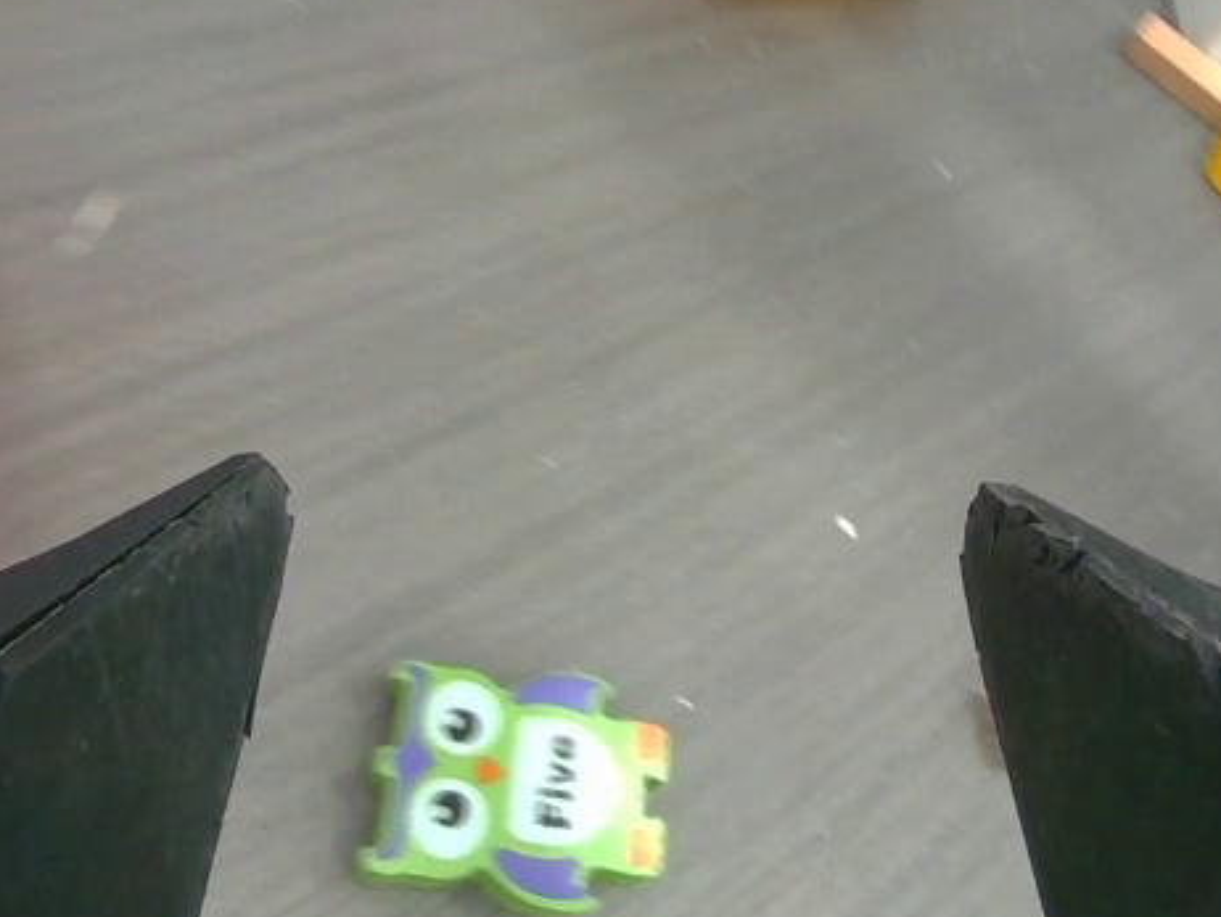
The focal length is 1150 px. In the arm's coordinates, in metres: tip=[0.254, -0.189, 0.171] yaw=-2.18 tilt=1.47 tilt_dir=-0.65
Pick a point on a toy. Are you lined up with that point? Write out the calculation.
Toy: at (519, 775)
Where the gripper would land if lowered vertically: (439, 774)
Error right in the picture: about 0.019 m
Error up in the picture: about 0.001 m
Picture right, in the arm's axes = (cos(yaw), sin(yaw)) = (cos(-2.18), sin(-2.18)) = (-0.572, -0.820)
Picture up, in the arm's axes = (-sin(yaw), cos(yaw)) = (0.820, -0.572)
Move = error right * picture right + error up * picture up = 0.019 * (-0.572, -0.820) + 0.001 * (0.820, -0.572) = (-0.010, -0.016) m
Goal = tip + move = (0.254, -0.189) + (-0.010, -0.016) = (0.244, -0.205) m
Length of the move = sqrt((-0.010)^2 + (-0.016)^2) = 0.019 m
Lined up (within 0.02 m)? 0.019 < 0.02, so yes
